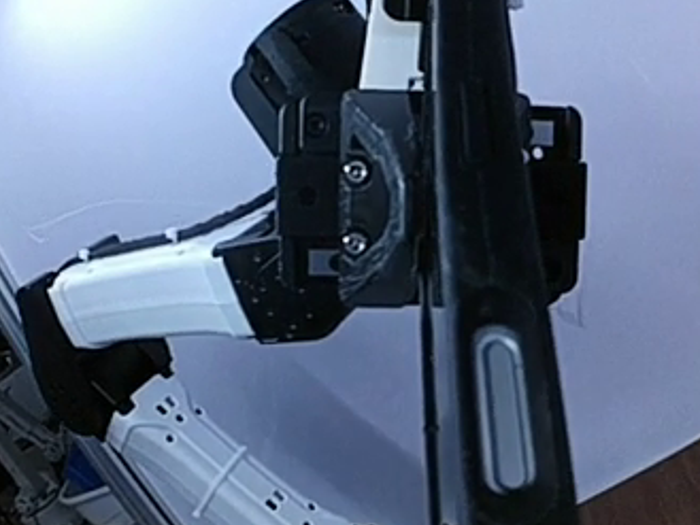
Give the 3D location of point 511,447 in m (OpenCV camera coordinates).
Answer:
(0.016, 0.018, 0.068)

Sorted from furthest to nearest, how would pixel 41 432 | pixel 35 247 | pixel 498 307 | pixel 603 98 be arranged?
pixel 41 432, pixel 35 247, pixel 603 98, pixel 498 307

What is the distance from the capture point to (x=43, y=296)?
1.527 feet

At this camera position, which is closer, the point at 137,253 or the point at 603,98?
the point at 137,253

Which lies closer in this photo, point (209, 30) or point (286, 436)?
point (209, 30)

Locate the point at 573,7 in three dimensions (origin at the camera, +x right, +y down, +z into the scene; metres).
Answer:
(0.196, -0.228, 0.593)

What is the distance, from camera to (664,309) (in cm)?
65.3

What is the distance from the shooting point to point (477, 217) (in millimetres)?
85

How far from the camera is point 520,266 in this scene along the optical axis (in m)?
0.081

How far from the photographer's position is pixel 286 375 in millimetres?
699

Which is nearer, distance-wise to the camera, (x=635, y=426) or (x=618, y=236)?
(x=618, y=236)

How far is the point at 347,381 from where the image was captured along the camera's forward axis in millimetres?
695

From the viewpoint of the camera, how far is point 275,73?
0.990ft

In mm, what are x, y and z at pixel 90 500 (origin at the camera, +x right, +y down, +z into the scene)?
(-375, 339, 954)

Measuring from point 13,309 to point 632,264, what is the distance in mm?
625

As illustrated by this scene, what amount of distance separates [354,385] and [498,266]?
0.627 metres

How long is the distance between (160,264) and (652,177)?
0.451m

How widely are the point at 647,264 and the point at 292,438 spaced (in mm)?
390

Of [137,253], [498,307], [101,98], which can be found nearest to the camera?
[498,307]

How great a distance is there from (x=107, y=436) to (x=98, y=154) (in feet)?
0.948

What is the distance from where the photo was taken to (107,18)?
0.632m

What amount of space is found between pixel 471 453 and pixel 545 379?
0.038 ft

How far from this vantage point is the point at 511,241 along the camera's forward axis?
8.3 cm
